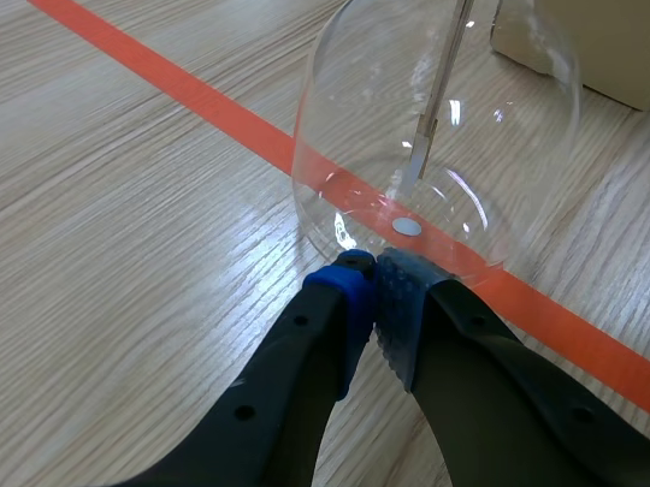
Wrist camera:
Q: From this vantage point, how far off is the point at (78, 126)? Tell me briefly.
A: I'd say 9.2 in.
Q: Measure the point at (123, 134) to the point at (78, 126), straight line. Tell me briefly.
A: Around 0.9 in.
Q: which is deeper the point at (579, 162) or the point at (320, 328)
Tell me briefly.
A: I think the point at (579, 162).
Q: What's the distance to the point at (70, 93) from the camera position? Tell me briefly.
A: Roughly 9.7 in.
